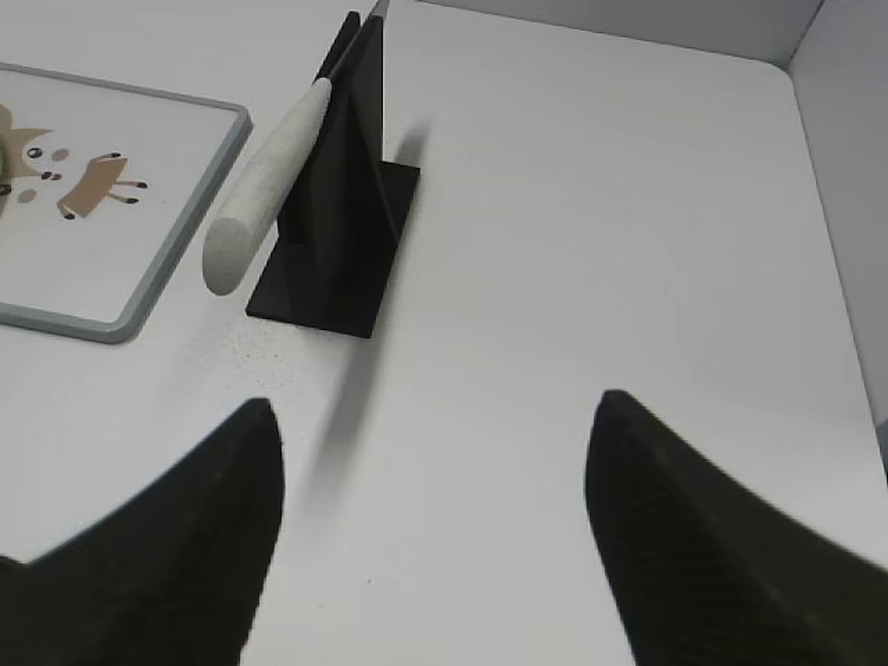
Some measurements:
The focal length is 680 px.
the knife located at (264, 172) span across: 1.9 centimeters
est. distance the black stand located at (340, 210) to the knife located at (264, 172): 11.6 centimeters
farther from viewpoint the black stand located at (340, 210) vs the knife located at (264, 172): The black stand
